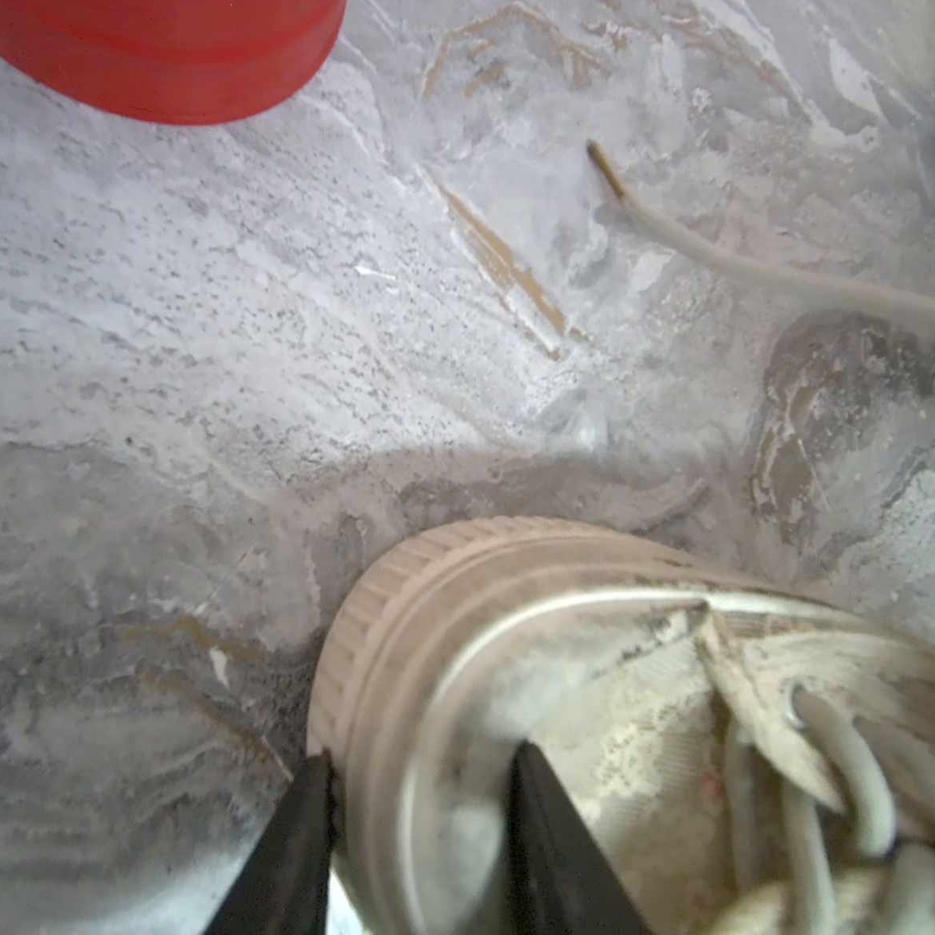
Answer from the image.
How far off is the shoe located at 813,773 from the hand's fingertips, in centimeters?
7.4
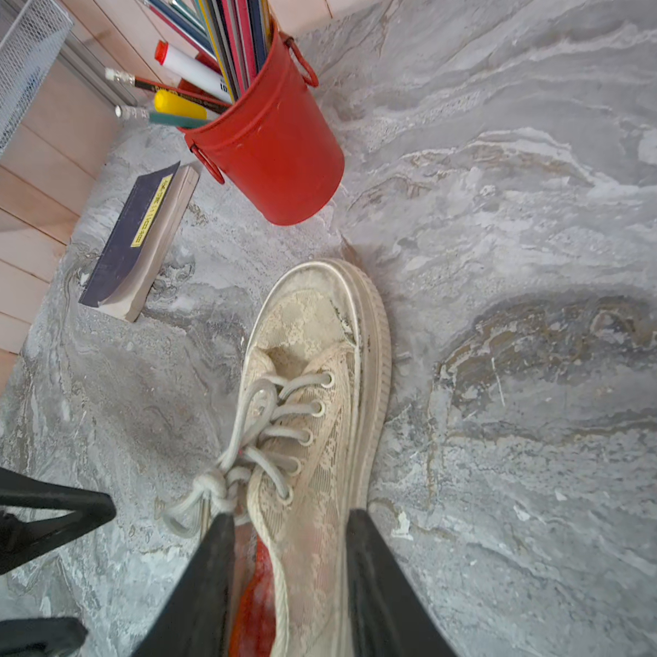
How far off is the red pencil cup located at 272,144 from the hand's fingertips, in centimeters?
24.7
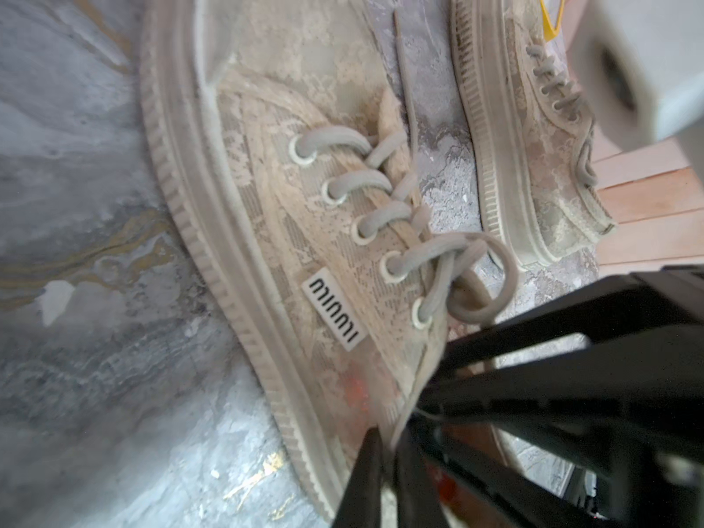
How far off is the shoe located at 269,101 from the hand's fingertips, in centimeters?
10.8
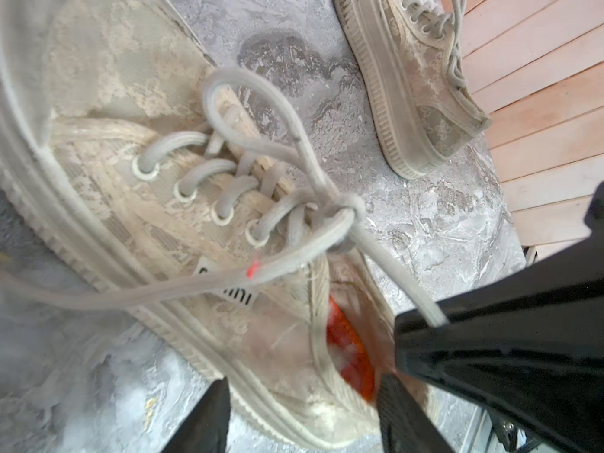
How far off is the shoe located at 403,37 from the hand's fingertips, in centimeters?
27.3
